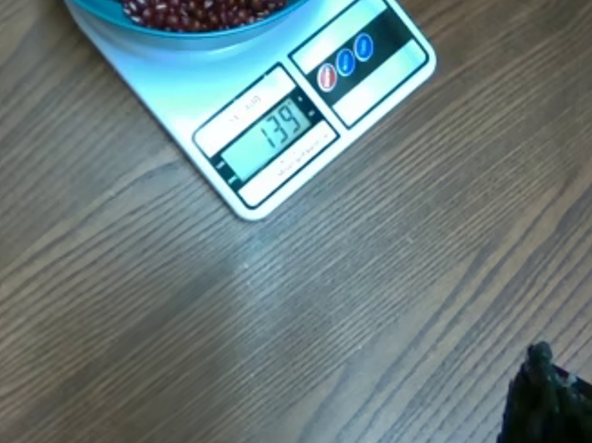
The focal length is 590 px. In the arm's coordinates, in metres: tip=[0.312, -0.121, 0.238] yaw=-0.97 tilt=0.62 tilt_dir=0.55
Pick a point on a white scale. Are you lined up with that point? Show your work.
White scale: pixel (263, 102)
Where the gripper would land if it went straight down: (217, 306)
Error right in the picture ≈ 0.023 m
Error up in the picture ≈ 0.115 m
Picture right, in the arm's axes = (cos(yaw), sin(yaw)) = (cos(-0.97), sin(-0.97)) = (0.565, -0.825)
Picture up, in the arm's axes = (-sin(yaw), cos(yaw)) = (0.825, 0.565)
Move = error right × picture right + error up × picture up = 0.023 × (0.565, -0.825) + 0.115 × (0.825, 0.565) = (0.108, 0.046) m
New position = tip + move = (0.312, -0.121) + (0.108, 0.046) = (0.420, -0.075) m
Length of the move = √(0.108² + 0.046²) = 0.117 m
Lined up (within 0.02 m)? 0.117 ≥ 0.02, so no
